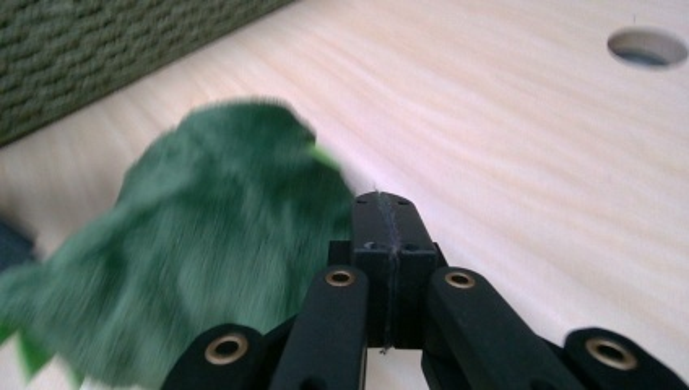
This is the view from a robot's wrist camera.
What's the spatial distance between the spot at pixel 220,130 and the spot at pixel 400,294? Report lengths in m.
Somewhere around 0.12m.
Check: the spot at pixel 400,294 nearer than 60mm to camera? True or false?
false
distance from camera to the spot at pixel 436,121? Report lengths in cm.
24cm.
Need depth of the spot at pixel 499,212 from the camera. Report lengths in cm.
I'd say 20cm.
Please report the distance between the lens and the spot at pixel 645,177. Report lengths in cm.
Depth: 20cm.
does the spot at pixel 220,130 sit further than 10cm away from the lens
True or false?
true
